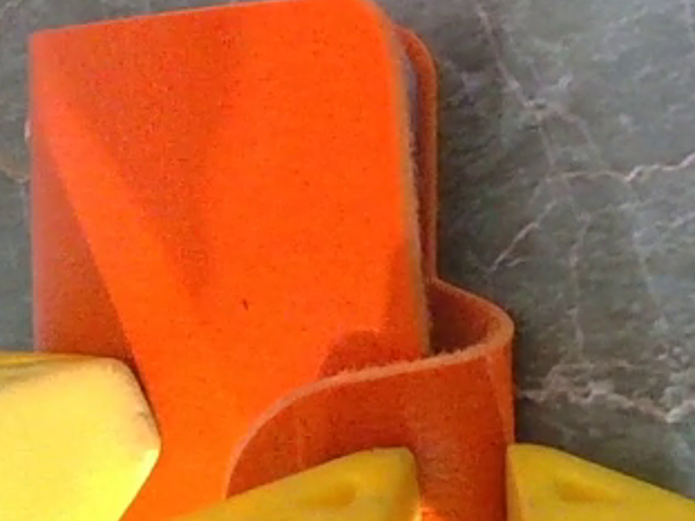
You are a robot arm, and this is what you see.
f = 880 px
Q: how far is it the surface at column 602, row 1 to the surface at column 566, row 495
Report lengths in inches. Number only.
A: 1.9
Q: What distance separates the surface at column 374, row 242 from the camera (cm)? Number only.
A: 9.0
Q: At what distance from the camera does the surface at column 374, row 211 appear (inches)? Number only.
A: 3.5
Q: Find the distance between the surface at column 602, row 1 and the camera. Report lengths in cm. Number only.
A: 8.5
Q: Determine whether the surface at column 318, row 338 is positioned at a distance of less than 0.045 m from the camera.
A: No.
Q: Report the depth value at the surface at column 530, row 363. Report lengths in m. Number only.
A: 0.096
